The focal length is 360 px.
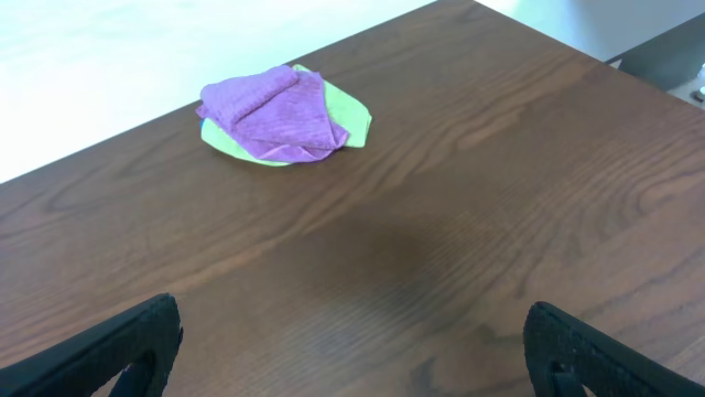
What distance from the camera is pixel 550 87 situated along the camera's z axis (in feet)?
1.65

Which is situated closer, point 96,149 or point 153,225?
point 153,225

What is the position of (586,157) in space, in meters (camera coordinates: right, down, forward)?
(0.281, -0.047, 0.420)

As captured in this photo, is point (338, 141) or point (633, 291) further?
point (338, 141)

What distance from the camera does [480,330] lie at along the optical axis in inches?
12.60

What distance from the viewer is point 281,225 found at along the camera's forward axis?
0.42m

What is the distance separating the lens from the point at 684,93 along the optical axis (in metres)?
1.44

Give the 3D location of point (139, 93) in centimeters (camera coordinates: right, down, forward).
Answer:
(-34.2, -16.9, 57.7)

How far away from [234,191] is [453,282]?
292mm

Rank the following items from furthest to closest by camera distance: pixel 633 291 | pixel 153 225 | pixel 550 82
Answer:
pixel 550 82 → pixel 153 225 → pixel 633 291

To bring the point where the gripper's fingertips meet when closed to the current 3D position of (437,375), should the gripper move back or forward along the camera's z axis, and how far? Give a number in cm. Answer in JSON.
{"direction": "forward", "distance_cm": 20.8}

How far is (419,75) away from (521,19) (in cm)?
57.1

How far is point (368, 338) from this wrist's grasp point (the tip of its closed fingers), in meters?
0.25

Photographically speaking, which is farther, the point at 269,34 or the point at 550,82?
the point at 269,34

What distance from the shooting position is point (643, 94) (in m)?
0.47

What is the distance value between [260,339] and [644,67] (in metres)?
1.68

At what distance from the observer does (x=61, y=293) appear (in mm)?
406

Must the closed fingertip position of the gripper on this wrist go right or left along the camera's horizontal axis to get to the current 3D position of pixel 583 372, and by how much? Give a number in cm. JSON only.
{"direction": "right", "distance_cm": 4.8}

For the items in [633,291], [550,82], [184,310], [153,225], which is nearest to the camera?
[633,291]

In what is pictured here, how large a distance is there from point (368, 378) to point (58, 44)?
59.7cm

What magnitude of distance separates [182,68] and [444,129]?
43.5 cm

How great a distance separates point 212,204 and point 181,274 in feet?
0.32

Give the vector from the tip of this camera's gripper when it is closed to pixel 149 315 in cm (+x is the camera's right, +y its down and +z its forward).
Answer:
(-4.6, -0.7, -1.3)

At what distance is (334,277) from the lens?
1.220 ft

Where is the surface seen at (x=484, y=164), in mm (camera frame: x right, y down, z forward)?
(164, -39, 435)

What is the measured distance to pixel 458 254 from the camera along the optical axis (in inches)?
14.50

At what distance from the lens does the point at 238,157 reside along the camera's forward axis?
48.1 centimetres
